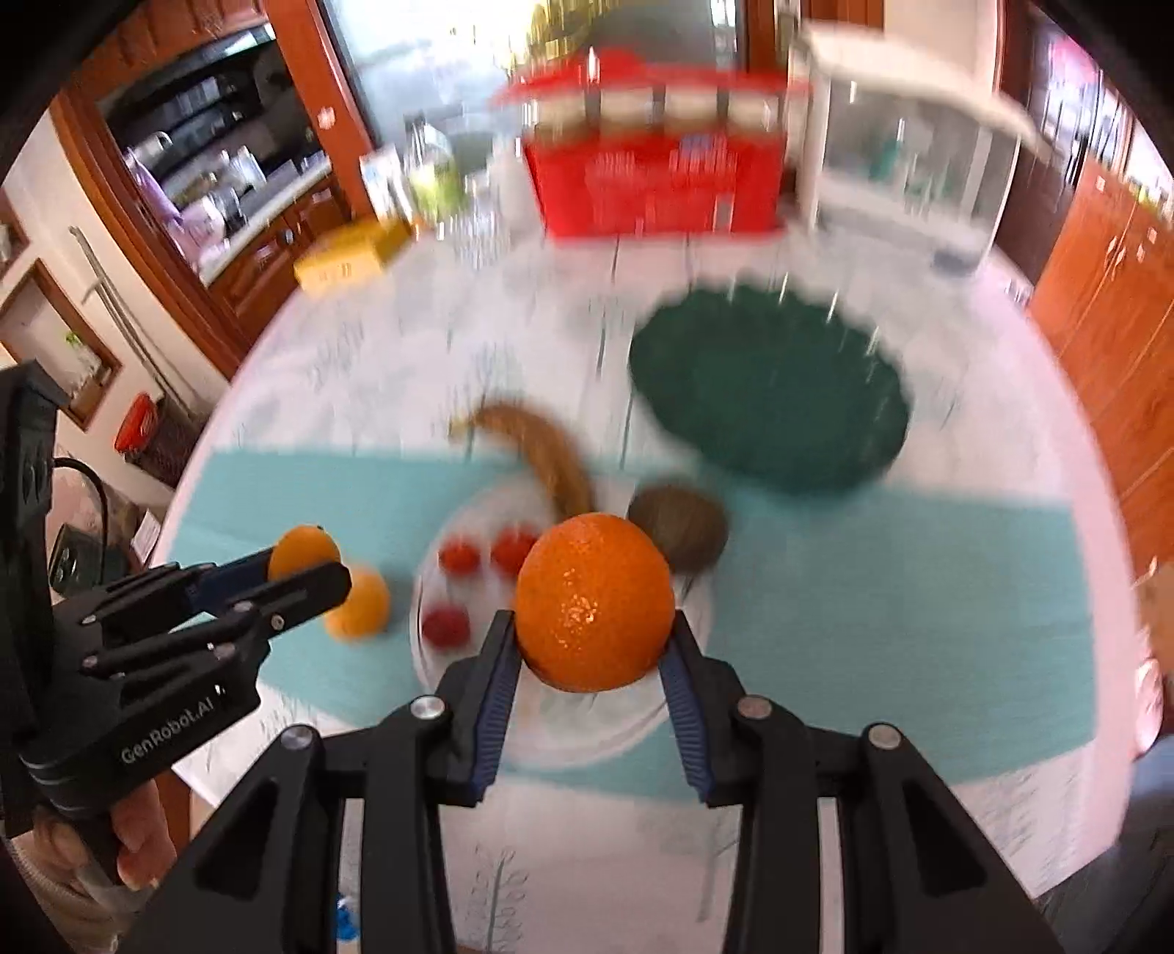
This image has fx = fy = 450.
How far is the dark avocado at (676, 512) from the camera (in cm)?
26.3
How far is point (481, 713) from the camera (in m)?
0.079
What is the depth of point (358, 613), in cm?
26.3
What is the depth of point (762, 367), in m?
0.350
